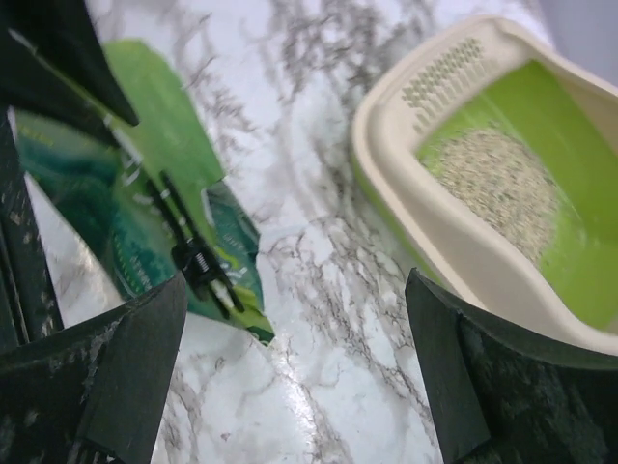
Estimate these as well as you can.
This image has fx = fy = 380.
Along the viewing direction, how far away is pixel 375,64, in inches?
19
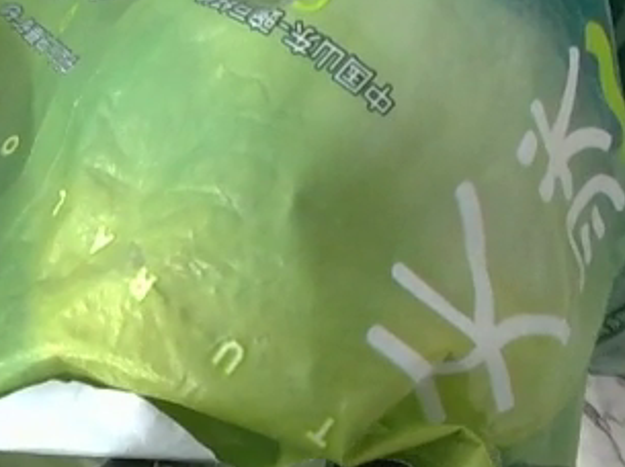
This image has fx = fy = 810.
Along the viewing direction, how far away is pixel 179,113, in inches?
4
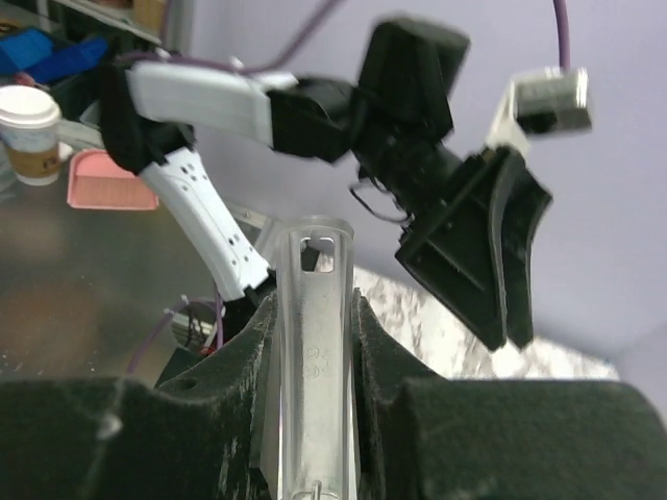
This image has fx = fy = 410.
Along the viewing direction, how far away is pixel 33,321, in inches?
22
